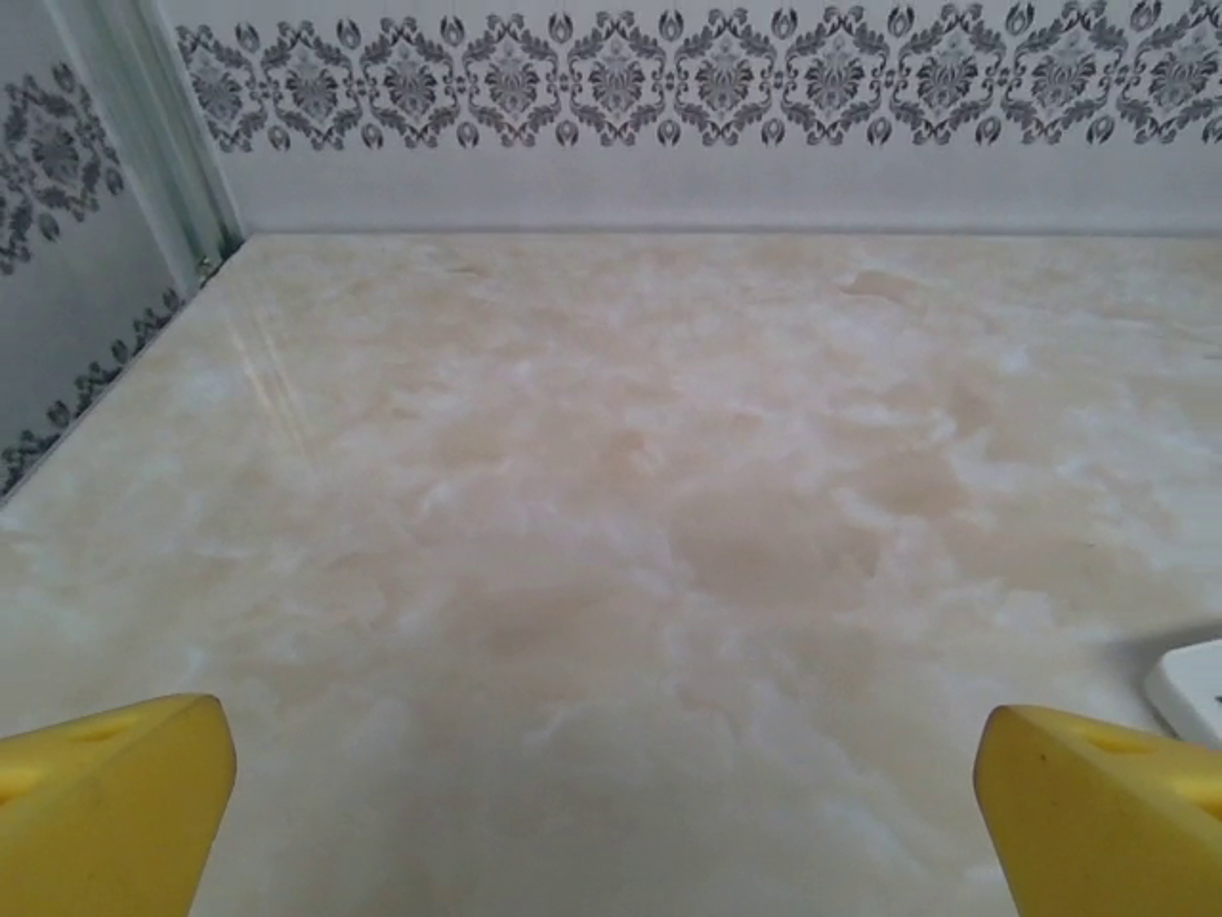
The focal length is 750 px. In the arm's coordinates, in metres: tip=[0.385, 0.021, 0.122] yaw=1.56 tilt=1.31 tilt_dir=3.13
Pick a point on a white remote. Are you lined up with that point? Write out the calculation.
White remote: at (1186, 679)
Going straight down, the gripper lands: below the image
Error right in the image ~ 0.160 m
Error up in the image ~ 0.070 m
Image right, in the arm's axes = (cos(yaw), sin(yaw)) = (cos(1.56), sin(1.56)) = (0.011, 1.000)
Image up, in the arm's axes = (-sin(yaw), cos(yaw)) = (-1.000, 0.011)
Move = error right * image right + error up * image up = 0.160 * (0.011, 1.000) + 0.070 * (-1.000, 0.011) = (-0.068, 0.161) m
Goal = tip + move = (0.385, 0.021) + (-0.068, 0.161) = (0.317, 0.182) m
Distance to move = sqrt((-0.068)**2 + 0.161**2) = 0.175 m
Lined up (within 0.02 m)? 0.175 >= 0.02, so no
